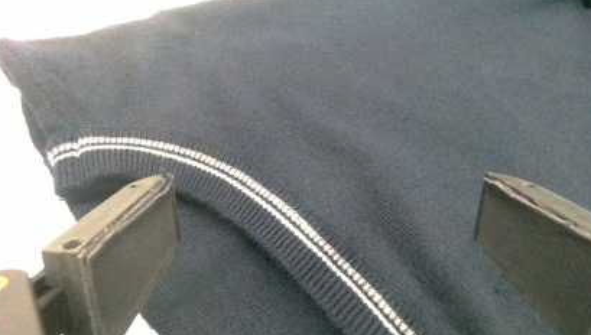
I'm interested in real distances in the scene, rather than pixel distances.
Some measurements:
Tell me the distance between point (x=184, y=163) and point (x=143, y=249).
0.069 m
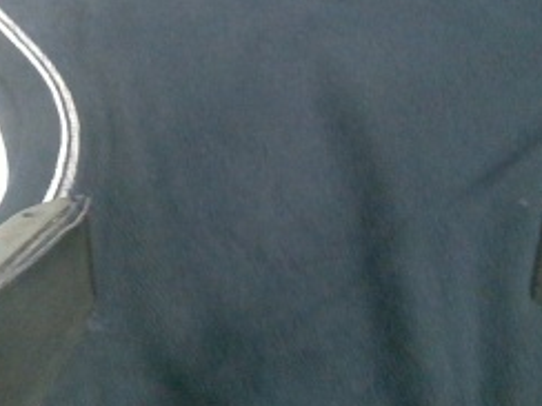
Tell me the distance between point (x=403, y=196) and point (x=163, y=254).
0.101 m
